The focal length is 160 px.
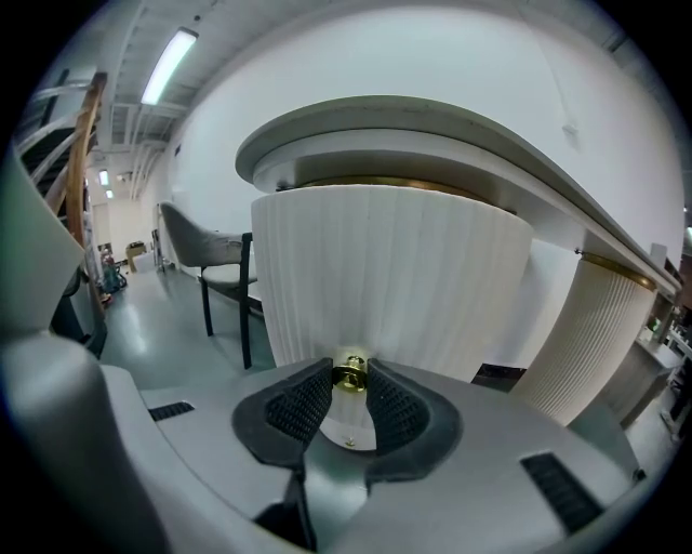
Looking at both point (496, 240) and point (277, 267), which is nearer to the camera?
point (496, 240)

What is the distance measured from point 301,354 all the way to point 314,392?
0.146 feet

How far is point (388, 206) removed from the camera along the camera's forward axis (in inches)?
3.10

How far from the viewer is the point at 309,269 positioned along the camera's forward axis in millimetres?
100

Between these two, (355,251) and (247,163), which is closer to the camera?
(355,251)

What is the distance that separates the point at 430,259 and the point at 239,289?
2.521 ft

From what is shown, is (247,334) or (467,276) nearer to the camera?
(467,276)

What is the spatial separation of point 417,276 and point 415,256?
12 millimetres

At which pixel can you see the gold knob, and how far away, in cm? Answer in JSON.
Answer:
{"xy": [349, 372], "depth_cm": 9.9}

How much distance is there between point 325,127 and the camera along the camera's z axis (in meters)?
0.09

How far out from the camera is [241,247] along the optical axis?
584 mm

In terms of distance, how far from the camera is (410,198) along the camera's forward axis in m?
0.07

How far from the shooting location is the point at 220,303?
128.0 cm

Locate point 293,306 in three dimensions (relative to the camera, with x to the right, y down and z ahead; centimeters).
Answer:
(-4.0, 2.1, 11.2)

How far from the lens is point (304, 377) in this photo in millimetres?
77

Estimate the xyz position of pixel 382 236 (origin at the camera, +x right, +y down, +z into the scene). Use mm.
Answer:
(17, -22, 85)

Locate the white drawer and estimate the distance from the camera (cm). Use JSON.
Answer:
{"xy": [388, 271], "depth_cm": 9.1}

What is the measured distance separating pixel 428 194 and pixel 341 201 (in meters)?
0.05

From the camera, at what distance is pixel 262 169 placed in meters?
0.14
